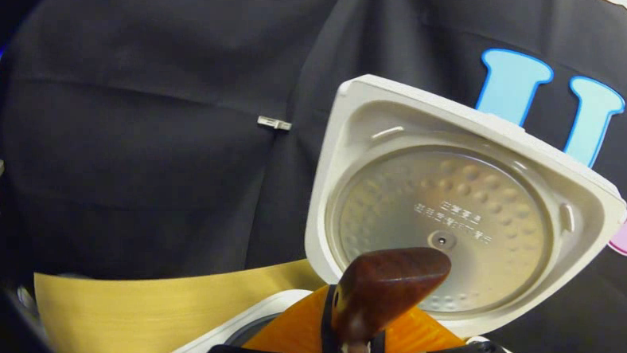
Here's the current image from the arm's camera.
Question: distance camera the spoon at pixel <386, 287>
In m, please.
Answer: The camera is 0.062 m from the spoon at pixel <386, 287>.

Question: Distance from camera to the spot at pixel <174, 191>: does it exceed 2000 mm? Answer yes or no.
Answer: no

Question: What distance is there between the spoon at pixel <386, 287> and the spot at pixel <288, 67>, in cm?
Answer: Close to 76.1 cm.

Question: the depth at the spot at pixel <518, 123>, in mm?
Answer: Maybe 374 mm.

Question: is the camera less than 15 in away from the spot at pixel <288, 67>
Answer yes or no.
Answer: no

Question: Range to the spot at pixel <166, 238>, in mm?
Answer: The spot at pixel <166, 238> sits about 912 mm away.

